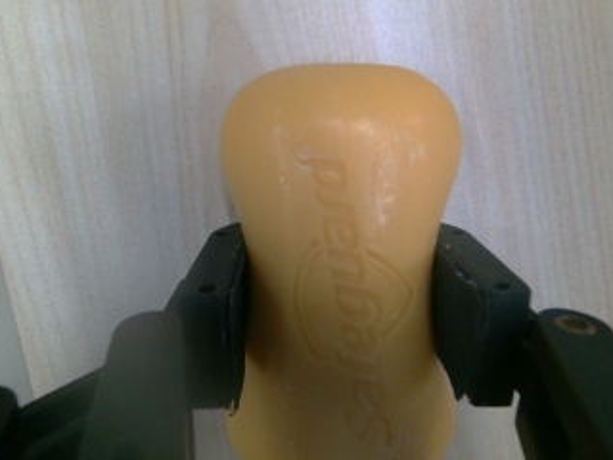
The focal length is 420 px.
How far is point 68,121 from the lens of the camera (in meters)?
0.108

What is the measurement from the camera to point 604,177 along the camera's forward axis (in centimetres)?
10.8

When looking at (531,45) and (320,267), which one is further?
(531,45)

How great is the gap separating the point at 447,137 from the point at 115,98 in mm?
84

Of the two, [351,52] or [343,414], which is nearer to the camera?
[343,414]

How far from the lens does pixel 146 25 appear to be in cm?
10.6

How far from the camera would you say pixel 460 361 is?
7.4 centimetres

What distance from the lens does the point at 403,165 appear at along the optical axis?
0.069 metres

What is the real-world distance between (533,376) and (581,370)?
0.43 inches

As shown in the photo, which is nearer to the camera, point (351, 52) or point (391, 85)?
point (391, 85)

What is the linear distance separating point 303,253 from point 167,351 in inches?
1.03

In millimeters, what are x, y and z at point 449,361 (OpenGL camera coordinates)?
(27, -24, -78)

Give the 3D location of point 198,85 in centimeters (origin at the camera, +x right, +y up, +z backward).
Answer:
(-2.8, 3.7, -10.7)

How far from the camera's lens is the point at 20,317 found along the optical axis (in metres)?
0.113

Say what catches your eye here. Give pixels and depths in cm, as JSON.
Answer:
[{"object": "orange soap bar", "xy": [340, 259], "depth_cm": 7.0}]

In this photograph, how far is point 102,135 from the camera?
0.109 meters

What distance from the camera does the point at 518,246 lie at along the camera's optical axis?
11.0 centimetres

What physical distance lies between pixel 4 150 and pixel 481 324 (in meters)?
0.122
